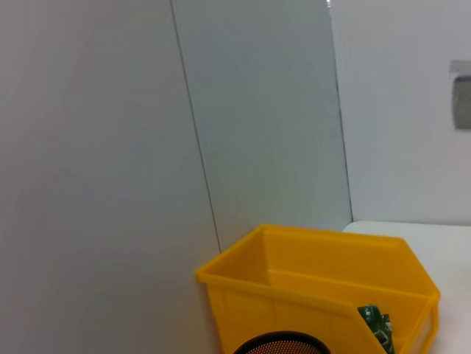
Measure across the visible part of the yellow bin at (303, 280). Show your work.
Real size ~ 24.1 cm
Opposite edges: (207, 289), (437, 289)
Size in pixels = 437 - 207 = 230 px
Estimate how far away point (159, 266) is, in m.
0.447
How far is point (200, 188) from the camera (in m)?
0.496
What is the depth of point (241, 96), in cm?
55.5
